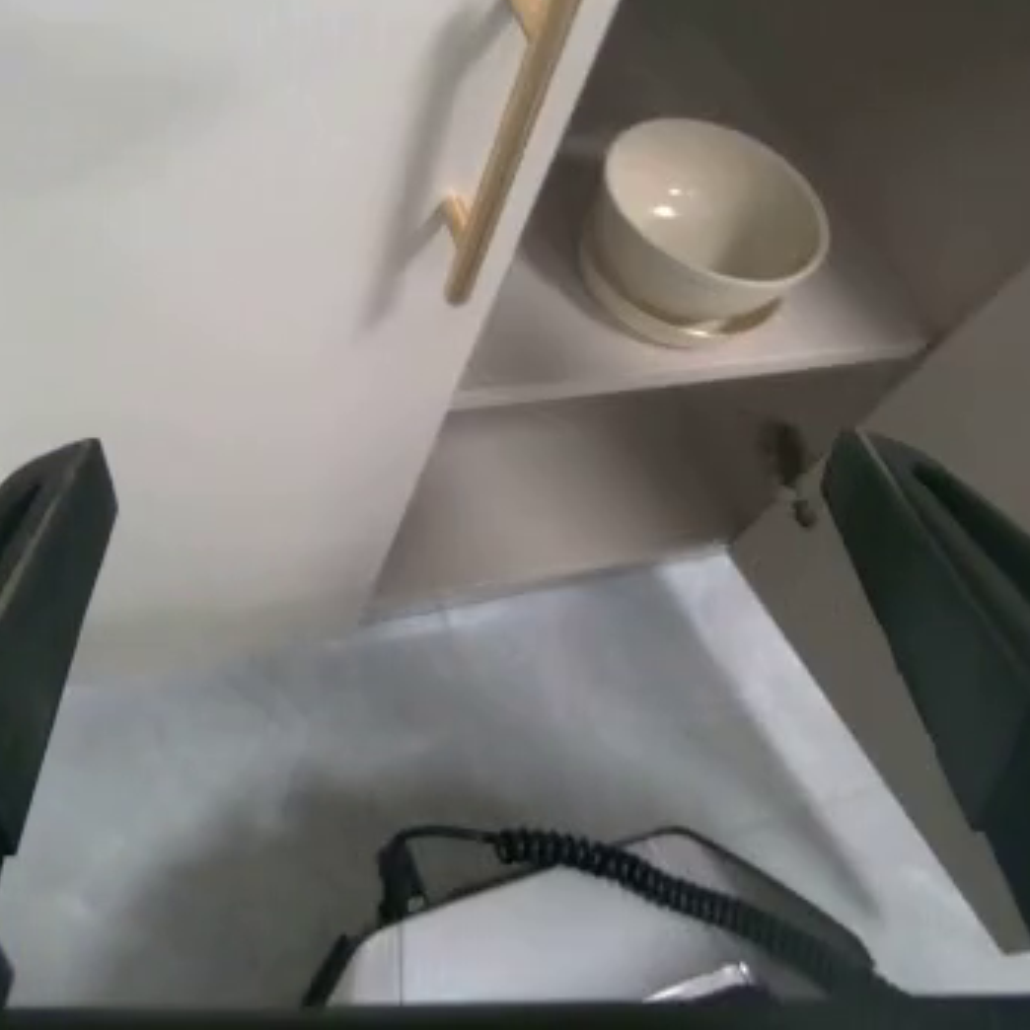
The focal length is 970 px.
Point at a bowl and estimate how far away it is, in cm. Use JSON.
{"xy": [705, 235], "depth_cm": 65.5}
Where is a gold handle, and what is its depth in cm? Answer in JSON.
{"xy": [546, 10], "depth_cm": 29.7}
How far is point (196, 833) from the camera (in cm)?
80.3
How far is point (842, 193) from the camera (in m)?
0.728
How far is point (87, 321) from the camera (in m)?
0.380
